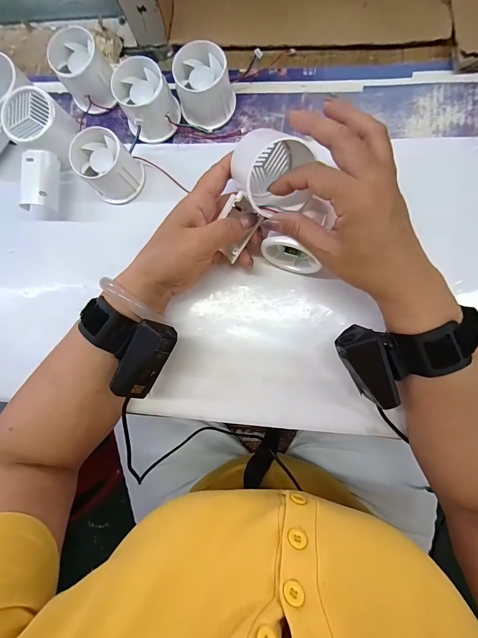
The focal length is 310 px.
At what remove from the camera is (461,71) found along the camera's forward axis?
0.303 metres

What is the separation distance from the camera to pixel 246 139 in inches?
10.40

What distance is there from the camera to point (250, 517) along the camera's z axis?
0.751ft

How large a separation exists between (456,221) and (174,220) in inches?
10.48

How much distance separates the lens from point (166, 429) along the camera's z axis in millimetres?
508

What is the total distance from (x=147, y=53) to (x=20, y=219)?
0.241m

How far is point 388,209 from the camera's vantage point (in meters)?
0.209

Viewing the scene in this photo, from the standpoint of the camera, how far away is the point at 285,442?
547 millimetres

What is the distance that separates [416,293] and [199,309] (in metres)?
0.197

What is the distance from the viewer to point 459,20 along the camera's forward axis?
0.986 feet

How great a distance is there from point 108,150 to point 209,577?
1.190ft

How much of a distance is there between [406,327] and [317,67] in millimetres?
292

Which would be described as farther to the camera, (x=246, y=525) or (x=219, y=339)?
(x=219, y=339)

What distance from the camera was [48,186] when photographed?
12.55 inches

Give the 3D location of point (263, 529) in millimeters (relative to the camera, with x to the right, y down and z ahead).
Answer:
(17, 149, 221)

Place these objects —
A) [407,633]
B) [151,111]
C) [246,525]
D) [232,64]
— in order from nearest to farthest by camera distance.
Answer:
[407,633]
[246,525]
[151,111]
[232,64]

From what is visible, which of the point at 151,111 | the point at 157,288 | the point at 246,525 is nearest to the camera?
the point at 246,525

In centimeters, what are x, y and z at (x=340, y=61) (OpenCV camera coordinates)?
(10.6, -26.9, 32.5)

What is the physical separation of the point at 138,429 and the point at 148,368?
261mm

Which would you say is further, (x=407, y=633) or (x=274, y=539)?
(x=274, y=539)

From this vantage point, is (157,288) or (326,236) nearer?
(326,236)

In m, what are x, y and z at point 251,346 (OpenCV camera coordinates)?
(0.012, 0.028, 0.317)

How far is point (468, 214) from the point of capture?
299 millimetres
